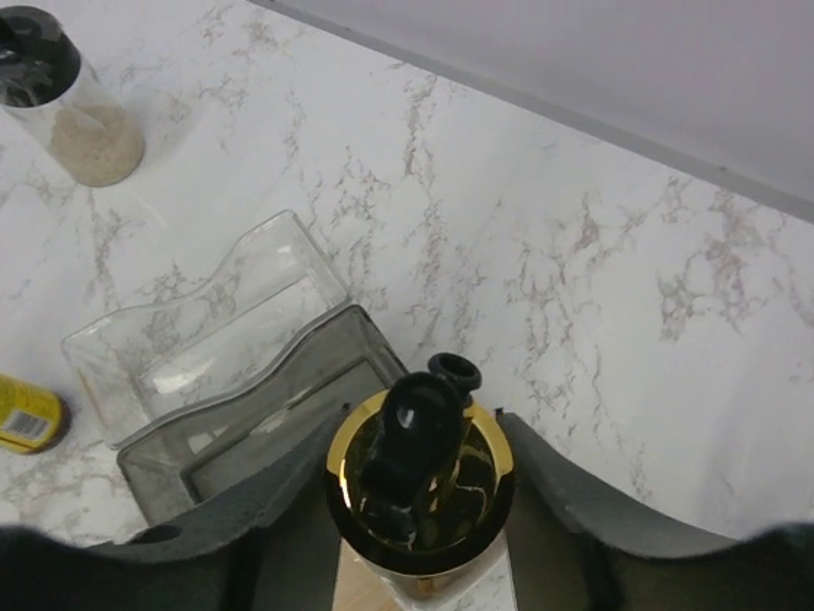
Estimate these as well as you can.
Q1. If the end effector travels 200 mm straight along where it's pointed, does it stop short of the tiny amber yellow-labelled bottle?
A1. no

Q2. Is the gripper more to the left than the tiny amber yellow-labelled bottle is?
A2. no

